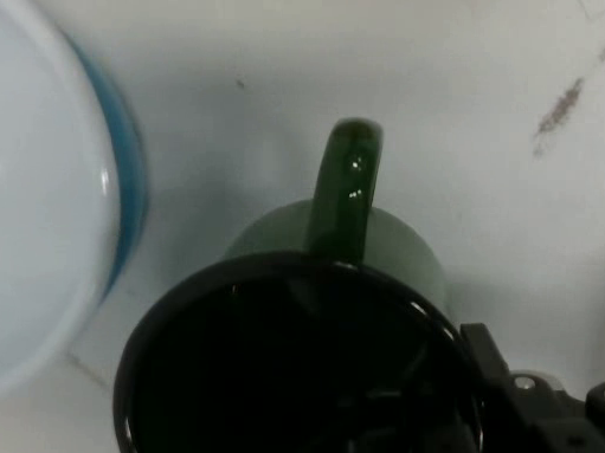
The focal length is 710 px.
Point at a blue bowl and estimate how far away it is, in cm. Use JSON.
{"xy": [25, 201], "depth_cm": 28.6}
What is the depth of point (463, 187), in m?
0.274
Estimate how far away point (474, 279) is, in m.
0.282
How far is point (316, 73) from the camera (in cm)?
27.3
